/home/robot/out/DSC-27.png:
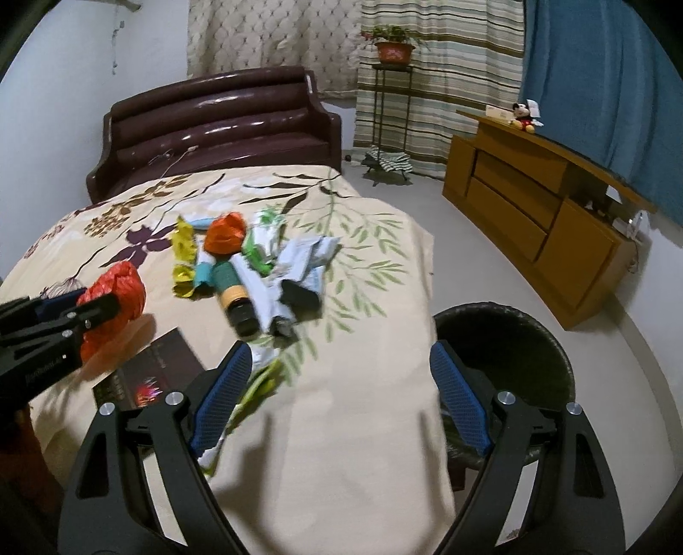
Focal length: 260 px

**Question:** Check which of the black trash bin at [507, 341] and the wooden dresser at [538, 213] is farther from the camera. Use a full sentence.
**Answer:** Of the black trash bin at [507, 341] and the wooden dresser at [538, 213], the more distant from the viewpoint is the wooden dresser.

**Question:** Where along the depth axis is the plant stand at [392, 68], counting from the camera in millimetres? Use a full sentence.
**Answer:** Measured from the camera, the plant stand at [392, 68] is 1456 mm away.

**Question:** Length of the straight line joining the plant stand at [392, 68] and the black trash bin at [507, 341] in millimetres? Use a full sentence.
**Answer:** The actual distance between the plant stand at [392, 68] and the black trash bin at [507, 341] is close to 1962 mm.

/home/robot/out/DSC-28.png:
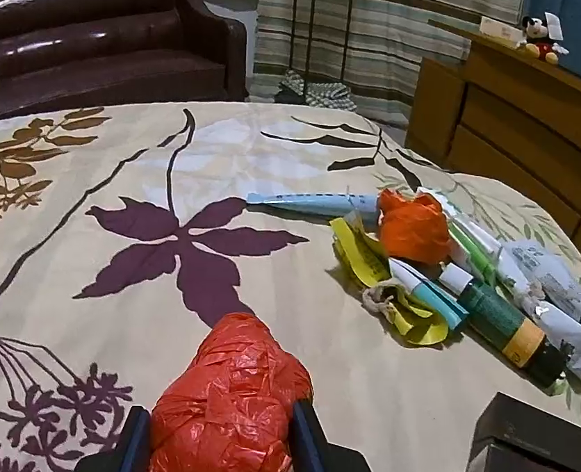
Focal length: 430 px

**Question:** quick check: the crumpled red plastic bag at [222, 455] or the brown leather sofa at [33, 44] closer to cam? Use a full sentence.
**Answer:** Between the crumpled red plastic bag at [222, 455] and the brown leather sofa at [33, 44], the one that comes first in depth is the crumpled red plastic bag.

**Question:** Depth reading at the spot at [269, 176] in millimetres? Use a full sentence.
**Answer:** Seen from the camera, the spot at [269, 176] lies at a depth of 317 mm.

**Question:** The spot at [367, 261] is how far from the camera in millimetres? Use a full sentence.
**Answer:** Relative to the camera, the spot at [367, 261] sits at a depth of 219 mm.

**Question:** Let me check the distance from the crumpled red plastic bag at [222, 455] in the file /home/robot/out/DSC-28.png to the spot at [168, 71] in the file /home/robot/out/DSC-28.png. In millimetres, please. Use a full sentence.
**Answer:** The distance from the crumpled red plastic bag at [222, 455] in the file /home/robot/out/DSC-28.png to the spot at [168, 71] in the file /home/robot/out/DSC-28.png is 1800 mm.

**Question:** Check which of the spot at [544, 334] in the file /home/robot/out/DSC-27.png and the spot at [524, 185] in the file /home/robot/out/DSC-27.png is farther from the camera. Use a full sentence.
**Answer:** Between the spot at [544, 334] in the file /home/robot/out/DSC-27.png and the spot at [524, 185] in the file /home/robot/out/DSC-27.png, the more distant from the lens is the spot at [524, 185] in the file /home/robot/out/DSC-27.png.

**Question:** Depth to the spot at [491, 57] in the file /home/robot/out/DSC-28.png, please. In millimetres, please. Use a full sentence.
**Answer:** From where the picture was taken, the spot at [491, 57] in the file /home/robot/out/DSC-28.png is about 1396 mm away.

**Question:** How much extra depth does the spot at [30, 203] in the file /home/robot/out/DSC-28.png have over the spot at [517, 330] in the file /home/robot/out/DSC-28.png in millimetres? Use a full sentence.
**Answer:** Compared with the spot at [517, 330] in the file /home/robot/out/DSC-28.png, the spot at [30, 203] in the file /home/robot/out/DSC-28.png is farther from the lens by 65 mm.

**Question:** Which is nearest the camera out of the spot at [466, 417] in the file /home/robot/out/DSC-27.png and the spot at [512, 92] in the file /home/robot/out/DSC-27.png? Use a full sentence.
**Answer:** Of the spot at [466, 417] in the file /home/robot/out/DSC-27.png and the spot at [512, 92] in the file /home/robot/out/DSC-27.png, the lower depth value goes to the spot at [466, 417] in the file /home/robot/out/DSC-27.png.

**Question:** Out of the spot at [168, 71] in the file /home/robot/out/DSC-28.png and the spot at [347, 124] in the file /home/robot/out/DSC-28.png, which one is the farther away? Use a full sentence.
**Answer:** Of the spot at [168, 71] in the file /home/robot/out/DSC-28.png and the spot at [347, 124] in the file /home/robot/out/DSC-28.png, the one farther from the camera is the spot at [168, 71] in the file /home/robot/out/DSC-28.png.

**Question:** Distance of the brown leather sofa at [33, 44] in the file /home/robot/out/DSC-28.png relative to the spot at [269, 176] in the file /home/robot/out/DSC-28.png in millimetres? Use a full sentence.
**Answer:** distance from the spot at [269, 176] in the file /home/robot/out/DSC-28.png to the brown leather sofa at [33, 44] in the file /home/robot/out/DSC-28.png is roughly 1905 mm

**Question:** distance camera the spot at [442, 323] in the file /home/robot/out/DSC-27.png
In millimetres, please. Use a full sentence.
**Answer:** The spot at [442, 323] in the file /home/robot/out/DSC-27.png sits 352 mm from the camera.

